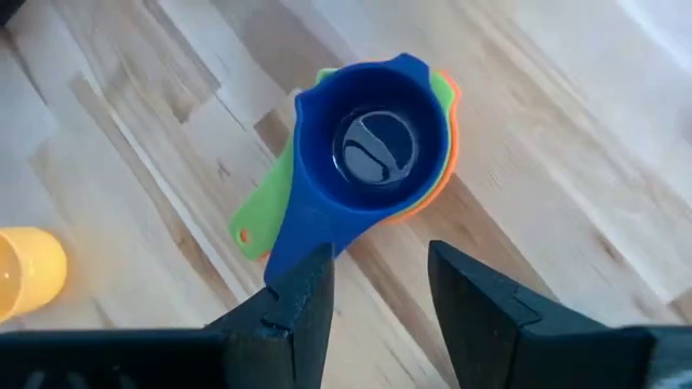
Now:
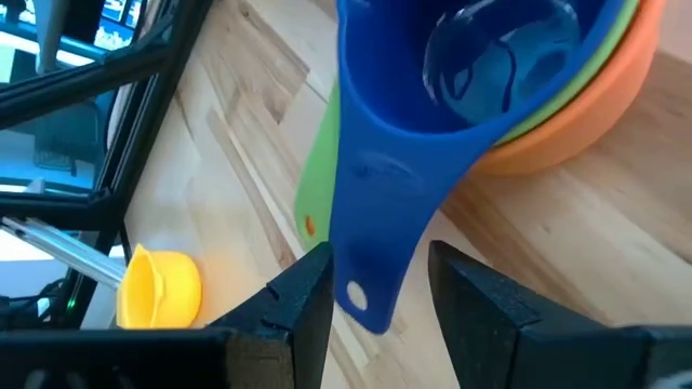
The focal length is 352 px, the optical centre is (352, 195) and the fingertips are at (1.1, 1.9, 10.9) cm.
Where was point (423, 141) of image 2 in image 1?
[345, 212]
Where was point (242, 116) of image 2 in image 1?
[131, 100]
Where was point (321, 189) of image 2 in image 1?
[263, 212]
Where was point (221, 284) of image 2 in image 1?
[96, 261]
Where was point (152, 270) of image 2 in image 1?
[15, 252]
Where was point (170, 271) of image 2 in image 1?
[32, 251]
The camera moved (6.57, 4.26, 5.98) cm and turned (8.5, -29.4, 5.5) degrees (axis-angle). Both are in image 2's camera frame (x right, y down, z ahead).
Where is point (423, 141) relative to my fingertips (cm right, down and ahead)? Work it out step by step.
In image 1: (345, 212)
Lens distortion: small
With the camera's turn undone = (345, 212) rotated by (-8.5, 29.4, -5.5) degrees = (548, 263)
Disparity in x = 548 - 423 = 125 px
Pixels from centre = 548 - 352 = 196 px
Depth = (focal length × move right - pixels from centre × move ahead) / disparity = (352 × 6.57 - 196 × 5.98) / 125 = (2312.64 - 1172.08) / 125 = 1140.56 / 125 = 9.1 cm
Right of the camera = (x - centre x) × depth / focal length = (423 - 352) × 9.1 / 352 = 1.8 cm
Down from the camera = (y - centre y) × depth / focal length = (141 - 195) × 9.1 / 352 = -1.4 cm
From the fingertips = (right, down, depth) - fingertips = (1.8, -1.4, 9.1) - (1.1, 1.9, 10.9) = (0.7, -3.3, -1.8) cm
If I closed now, would that point be between the fingertips? no
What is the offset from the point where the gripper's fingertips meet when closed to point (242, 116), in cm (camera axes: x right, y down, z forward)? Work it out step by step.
In image 1: (131, 100)
Lens distortion: small
With the camera's turn undone = (131, 100) rotated by (-8.5, 29.4, -5.5) degrees = (333, 175)
Disparity in x = 333 - 242 = 91 px
Pixels from centre = 333 - 352 = -19 px
Depth = (focal length × move right - pixels from centre × move ahead) / disparity = (352 × 6.57 - (-19) × 5.98) / 91 = (2312.64 - (-113.62)) / 91 = 2426.26 / 91 = 26.7 cm
Right of the camera = (x - centre x) × depth / focal length = (242 - 352) × 26.7 / 352 = -8.3 cm
Down from the camera = (y - centre y) × depth / focal length = (116 - 195) × 26.7 / 352 = -6.0 cm
From the fingertips = (right, down, depth) - fingertips = (-8.3, -6.0, 26.7) - (1.1, 1.9, 10.9) = (-9.4, -7.9, 15.8) cm
If I closed now, would that point be between the fingertips? no
